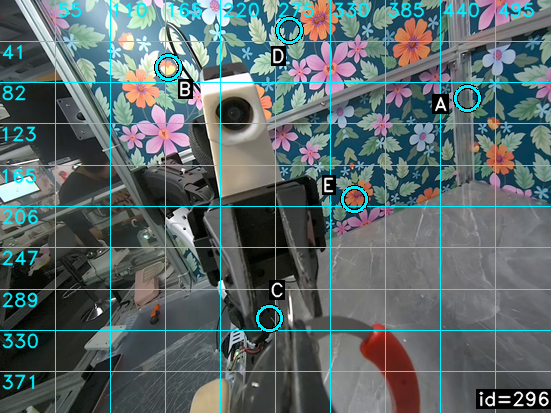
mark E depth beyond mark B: 0.18 metres
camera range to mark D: 0.61 metres
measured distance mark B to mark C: 0.65 metres
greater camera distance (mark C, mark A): Mark A
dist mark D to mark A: 0.58 metres
